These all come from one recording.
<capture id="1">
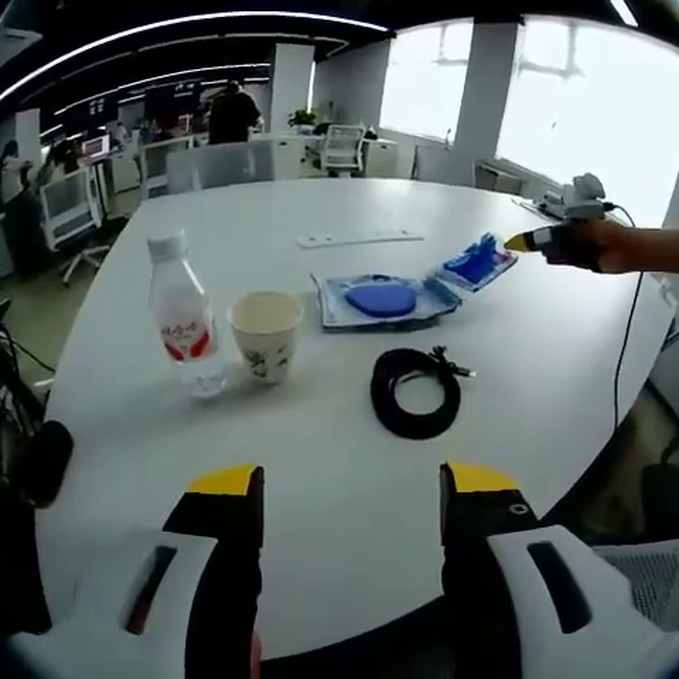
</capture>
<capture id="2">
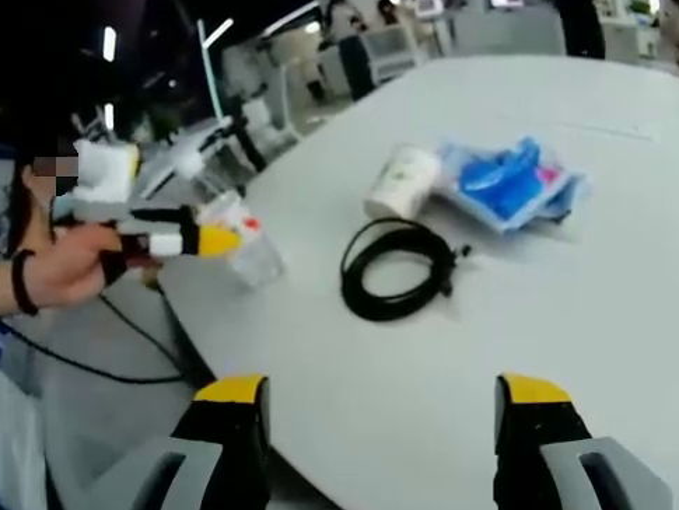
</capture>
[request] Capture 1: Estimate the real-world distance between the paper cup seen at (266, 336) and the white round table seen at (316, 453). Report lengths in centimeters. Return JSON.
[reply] {"value_cm": 11.5}
